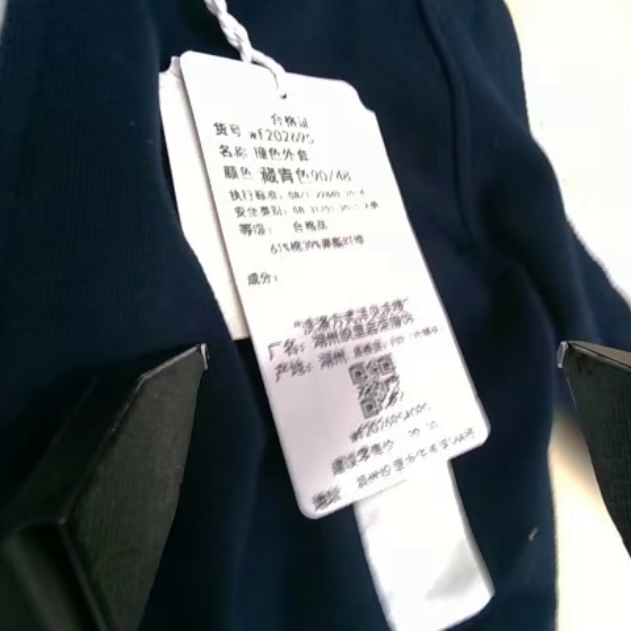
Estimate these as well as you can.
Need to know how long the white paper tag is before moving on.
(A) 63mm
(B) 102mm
B
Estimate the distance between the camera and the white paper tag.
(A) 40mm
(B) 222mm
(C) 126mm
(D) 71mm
C
